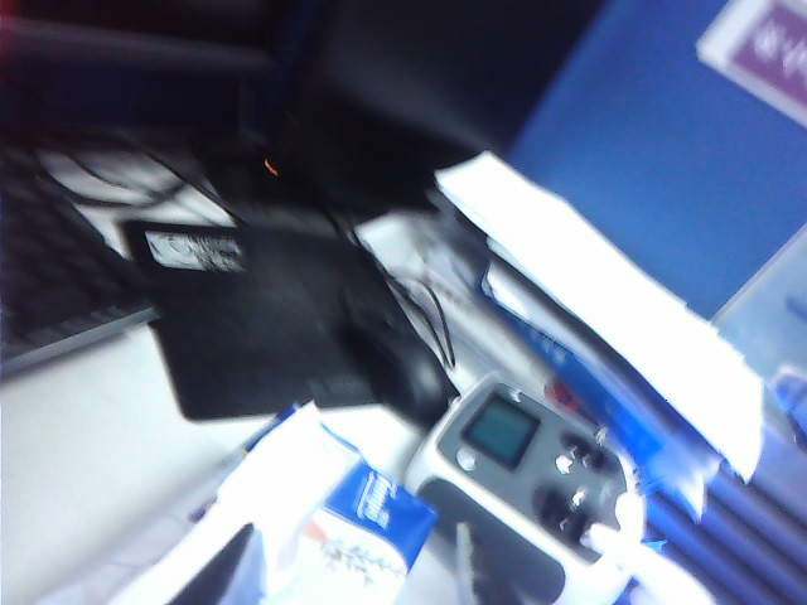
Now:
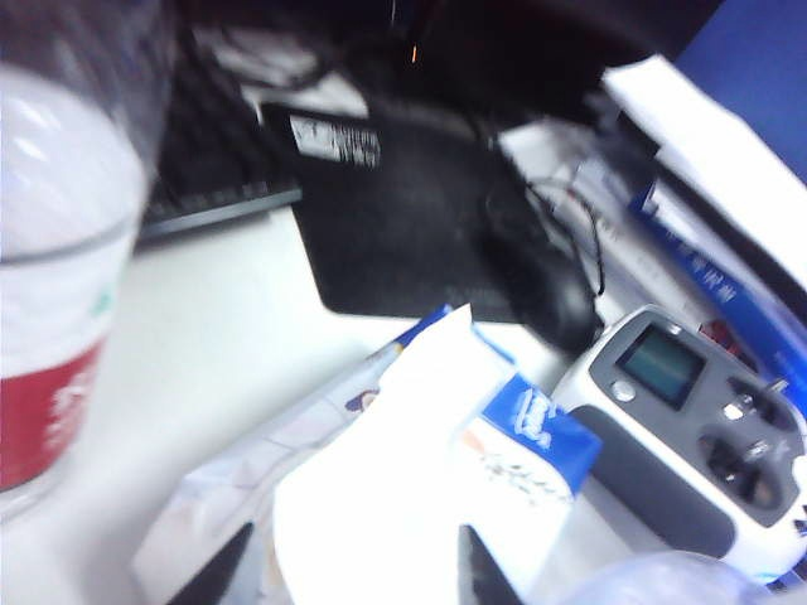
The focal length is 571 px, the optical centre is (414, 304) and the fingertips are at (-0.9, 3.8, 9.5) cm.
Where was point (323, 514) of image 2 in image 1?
out of view
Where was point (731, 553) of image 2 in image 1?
[563, 595]
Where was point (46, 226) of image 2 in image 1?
out of view
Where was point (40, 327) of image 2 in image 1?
out of view
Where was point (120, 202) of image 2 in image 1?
out of view
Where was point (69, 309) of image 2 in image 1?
out of view
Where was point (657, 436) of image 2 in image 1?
[496, 497]
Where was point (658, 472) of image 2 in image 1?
[497, 529]
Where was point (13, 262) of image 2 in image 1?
out of view
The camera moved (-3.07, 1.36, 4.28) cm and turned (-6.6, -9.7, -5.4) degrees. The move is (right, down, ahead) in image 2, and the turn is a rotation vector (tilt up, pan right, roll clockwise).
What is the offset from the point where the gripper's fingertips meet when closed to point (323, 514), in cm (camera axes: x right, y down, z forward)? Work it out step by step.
In image 1: out of view, so can't triangulate
Estimated depth ≈ 15.9 cm
Right of the camera = (x - centre x) * depth / focal length = (323 - 414) * 15.9 / 571 = -2.5 cm
Down from the camera = (y - centre y) * depth / focal length = (514 - 304) * 15.9 / 571 = 5.8 cm
Offset = (right, down, depth) - fingertips = (-2.5, 5.8, 15.9) - (-0.9, 3.8, 9.5) = (-1.6, 2.0, 6.4) cm
Would the fingertips close on that exact spot? no
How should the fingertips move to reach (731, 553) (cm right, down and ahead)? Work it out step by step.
In image 1: (563, 595)
Lens distortion: small
Corrected for the turn = (563, 595) rotated by (6.6, 9.7, 5.4) degrees = (635, 547)
Parallax in x = 635 - 731 = -96 px
Pixels from centre = 635 - 414 = 221 px
Depth = (focal length * move right - pixels from centre * move ahead) / parallax = (571 * (-3.07) - 221 * 4.28) / (-96) = (-1752.97 - 945.88) / (-96) = -2698.85 / (-96) = 28.1 cm
Right of the camera = (x - centre x) * depth / focal length = (731 - 414) * 28.1 / 571 = 15.6 cm
Down from the camera = (y - centre y) * depth / focal length = (553 - 304) * 28.1 / 571 = 12.3 cm
Offset = (right, down, depth) - fingertips = (15.6, 12.3, 28.1) - (-0.9, 3.8, 9.5) = (16.5, 8.5, 18.6) cm
Would the fingertips close on that exact spot? no
